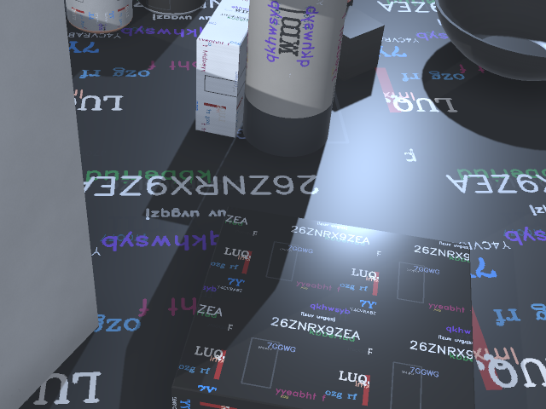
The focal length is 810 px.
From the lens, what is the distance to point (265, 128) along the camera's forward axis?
67.7 centimetres

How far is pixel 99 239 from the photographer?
0.600m

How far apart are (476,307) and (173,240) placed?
0.736 feet

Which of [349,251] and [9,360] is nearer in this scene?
[9,360]

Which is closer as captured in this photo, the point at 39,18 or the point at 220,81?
the point at 39,18

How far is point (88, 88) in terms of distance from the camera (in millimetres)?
747

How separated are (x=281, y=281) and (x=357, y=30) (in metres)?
0.328

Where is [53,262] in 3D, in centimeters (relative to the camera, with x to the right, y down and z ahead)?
(-12.4, 3.3, 46.1)

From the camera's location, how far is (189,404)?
473mm

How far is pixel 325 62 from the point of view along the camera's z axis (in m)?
0.639

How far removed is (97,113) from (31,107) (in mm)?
329

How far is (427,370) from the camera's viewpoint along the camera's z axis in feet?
1.597

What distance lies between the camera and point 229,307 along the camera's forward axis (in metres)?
0.513

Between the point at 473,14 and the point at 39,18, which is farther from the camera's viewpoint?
the point at 473,14

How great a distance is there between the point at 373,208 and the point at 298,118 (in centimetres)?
9.6

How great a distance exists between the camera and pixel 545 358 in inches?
21.46

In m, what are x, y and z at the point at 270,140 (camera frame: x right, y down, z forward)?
(-0.002, -0.054, 0.682)
